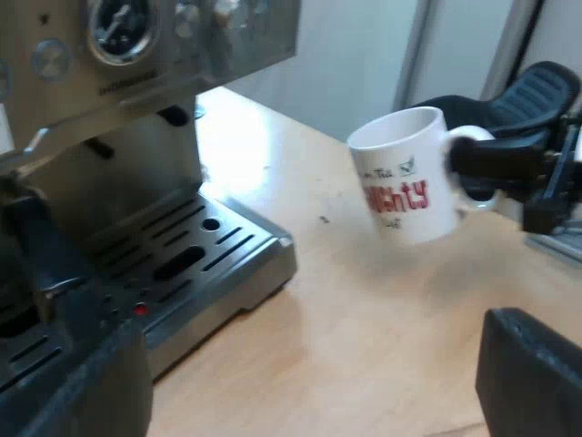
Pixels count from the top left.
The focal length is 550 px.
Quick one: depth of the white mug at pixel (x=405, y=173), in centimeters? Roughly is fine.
44 cm.
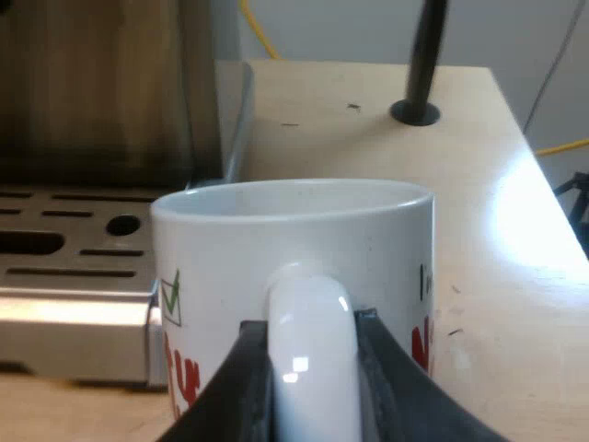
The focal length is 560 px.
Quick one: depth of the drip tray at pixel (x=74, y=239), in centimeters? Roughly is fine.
32 cm.
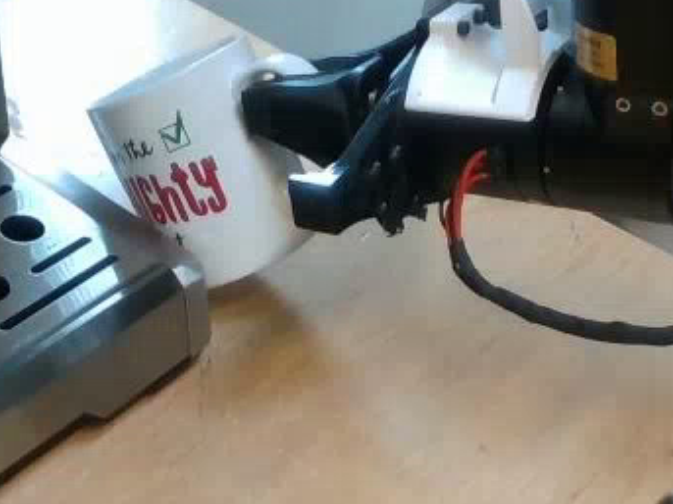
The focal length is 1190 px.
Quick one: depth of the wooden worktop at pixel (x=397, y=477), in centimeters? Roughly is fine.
50 cm.
